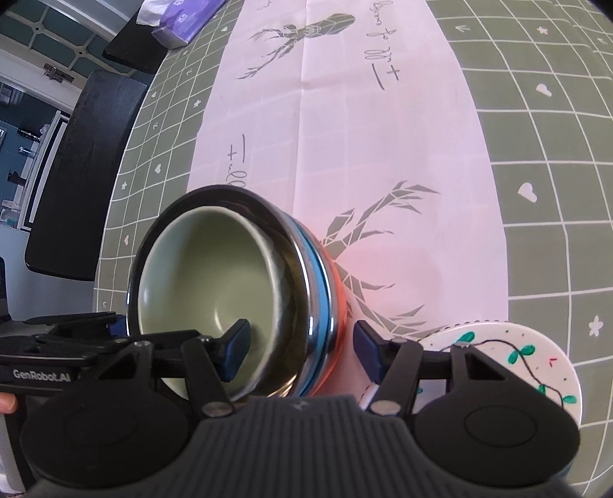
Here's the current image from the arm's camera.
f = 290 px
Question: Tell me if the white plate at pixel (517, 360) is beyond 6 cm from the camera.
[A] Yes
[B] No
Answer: A

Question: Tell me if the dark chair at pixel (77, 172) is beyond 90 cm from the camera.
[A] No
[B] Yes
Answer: A

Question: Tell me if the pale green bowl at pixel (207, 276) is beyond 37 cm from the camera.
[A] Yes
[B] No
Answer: B

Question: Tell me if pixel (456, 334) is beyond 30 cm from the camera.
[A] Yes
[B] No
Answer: B

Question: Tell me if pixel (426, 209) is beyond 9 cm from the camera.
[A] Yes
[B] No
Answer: A

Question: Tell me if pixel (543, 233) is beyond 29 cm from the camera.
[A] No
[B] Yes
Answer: A

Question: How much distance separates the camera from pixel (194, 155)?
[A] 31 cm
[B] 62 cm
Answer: A

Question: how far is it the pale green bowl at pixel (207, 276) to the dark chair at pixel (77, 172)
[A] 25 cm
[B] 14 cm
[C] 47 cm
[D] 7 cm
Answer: C

